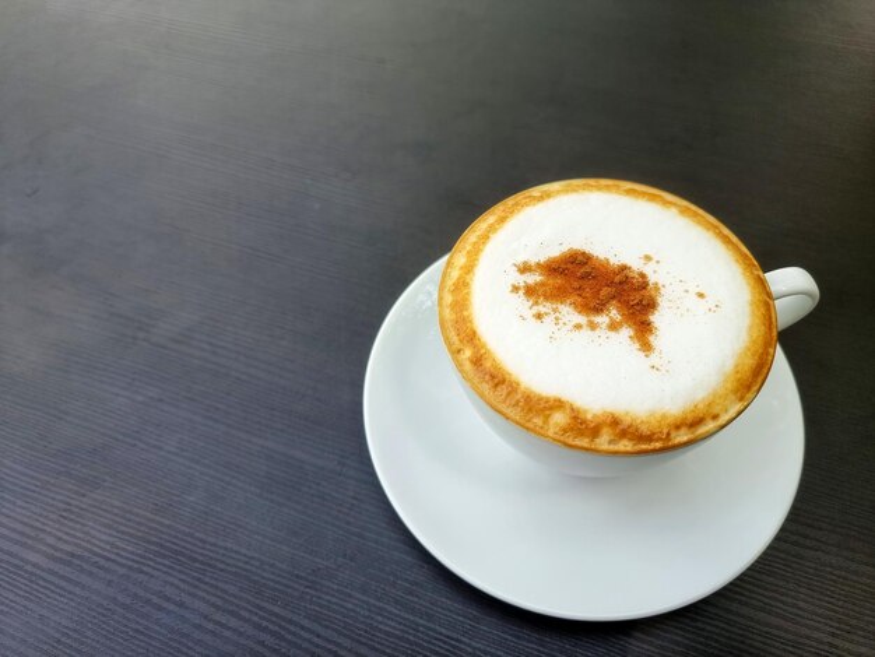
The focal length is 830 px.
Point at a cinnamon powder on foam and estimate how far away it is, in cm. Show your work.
Location: (593, 292)
Opposite edges: (516, 269), (654, 311)
Size in pixels = √((654 - 516)² + (311 - 269)²) = 144 px
Real size ≈ 4.3 cm
Depth = focal length × real size / size in pixels = 830 × 4.3 / 144 = 24.8 cm
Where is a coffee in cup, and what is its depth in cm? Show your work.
Location: (607, 316)
Opposite edges: (442, 283), (775, 350)
Size in pixels = √((775 - 442)² + (350 - 283)²) = 340 px
Real size ≈ 10.0 cm
Depth = focal length × real size / size in pixels = 830 × 10.0 / 340 = 24.4 cm
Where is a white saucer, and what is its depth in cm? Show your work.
Location: (561, 510)
Opposite edges: (368, 435), (770, 540)
Size in pixels = √((770 - 368)² + (540 - 435)²) = 415 px
Real size ≈ 12.9 cm
Depth = focal length × real size / size in pixels = 830 × 12.9 / 415 = 25.8 cm
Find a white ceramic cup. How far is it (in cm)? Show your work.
Location: (593, 463)
Opposite edges: (534, 460), (819, 295)
Size in pixels = √((819 - 534)² + (460 - 295)²) = 329 px
Real size ≈ 9.7 cm
Depth = focal length × real size / size in pixels = 830 × 9.7 / 329 = 24.5 cm
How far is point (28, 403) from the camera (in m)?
0.308
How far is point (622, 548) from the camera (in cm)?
24.8
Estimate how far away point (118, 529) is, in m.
0.276
